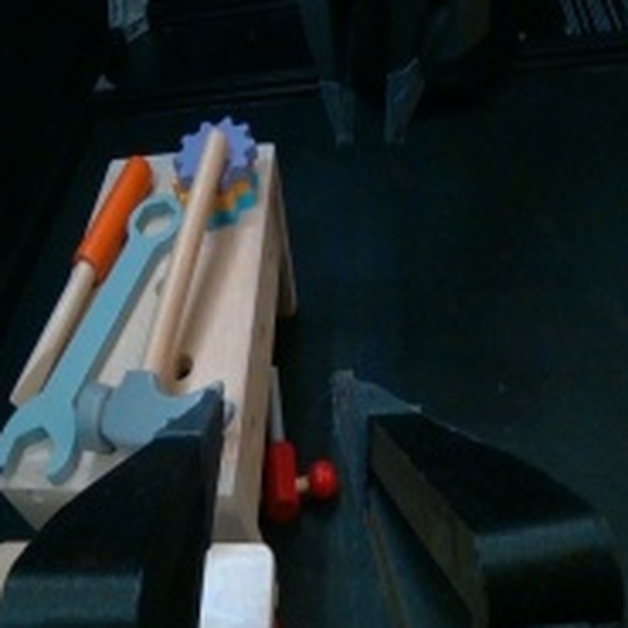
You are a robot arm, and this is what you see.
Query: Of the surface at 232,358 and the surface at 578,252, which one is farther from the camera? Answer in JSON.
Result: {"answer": "surface at 578,252"}
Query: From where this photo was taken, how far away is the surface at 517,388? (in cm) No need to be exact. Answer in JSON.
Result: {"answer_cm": 40}
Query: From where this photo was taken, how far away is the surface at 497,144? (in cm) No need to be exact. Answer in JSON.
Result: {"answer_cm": 54}
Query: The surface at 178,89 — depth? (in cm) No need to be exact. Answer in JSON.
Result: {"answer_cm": 65}
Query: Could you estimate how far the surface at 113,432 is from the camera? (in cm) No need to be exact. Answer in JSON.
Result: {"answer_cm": 23}
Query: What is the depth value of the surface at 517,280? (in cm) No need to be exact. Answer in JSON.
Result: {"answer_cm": 45}
